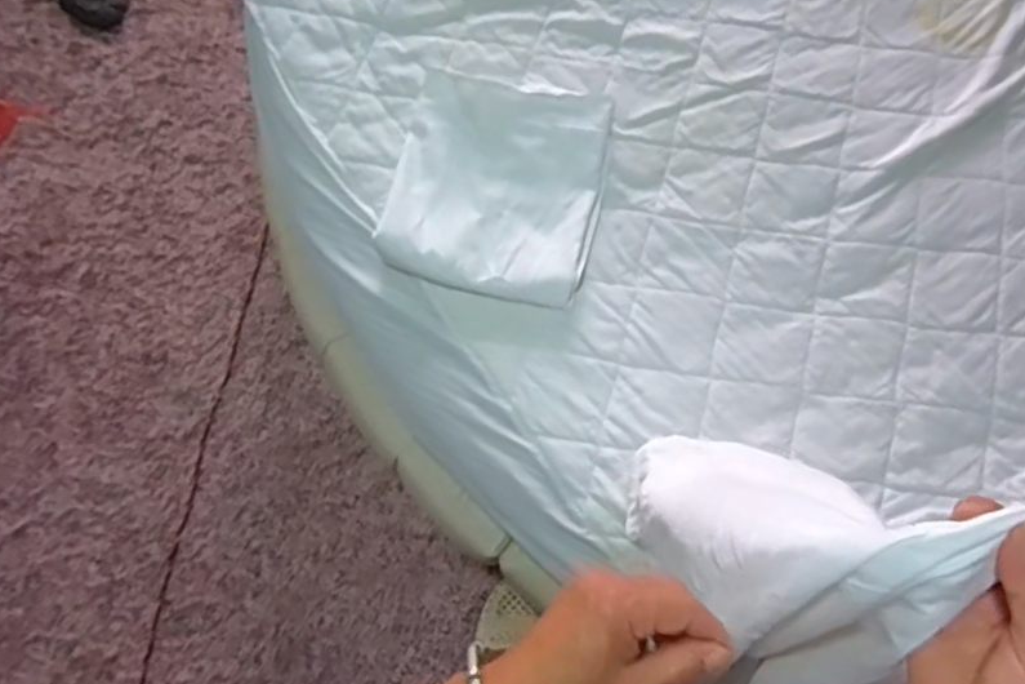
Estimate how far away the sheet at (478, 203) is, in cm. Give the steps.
Edge pixels: (511, 82), (473, 293)
Physical span ≈ 25.8 cm
Span in pixels = √((511 - 473)² + (293 - 82)²) = 214 px
Focal length ≈ 760 px
Depth = focal length · physical span / span in pixels = 760 · 25.8 / 214 = 91.6 cm
